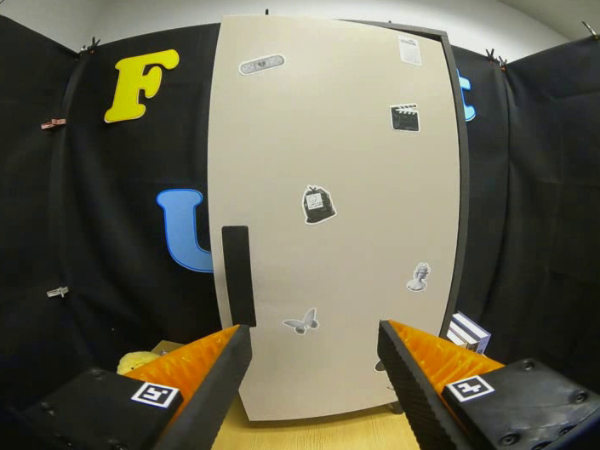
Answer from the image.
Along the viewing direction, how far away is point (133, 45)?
Around 66.0 centimetres.
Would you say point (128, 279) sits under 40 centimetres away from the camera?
no
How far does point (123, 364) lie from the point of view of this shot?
53.3 centimetres.
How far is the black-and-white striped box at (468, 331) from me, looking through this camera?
Around 55.6 centimetres.
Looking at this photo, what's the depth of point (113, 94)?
I'd say 68.3 centimetres.
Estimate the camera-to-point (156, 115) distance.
Approximately 71.3 centimetres.
